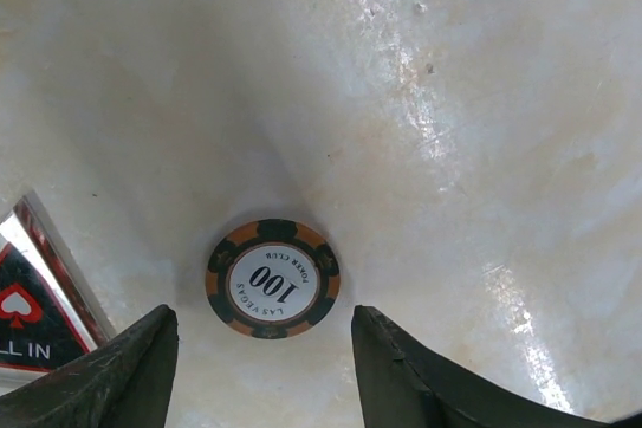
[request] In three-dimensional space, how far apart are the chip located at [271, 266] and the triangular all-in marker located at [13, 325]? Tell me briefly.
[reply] They're about 8 cm apart.
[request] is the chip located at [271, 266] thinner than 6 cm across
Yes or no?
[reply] yes
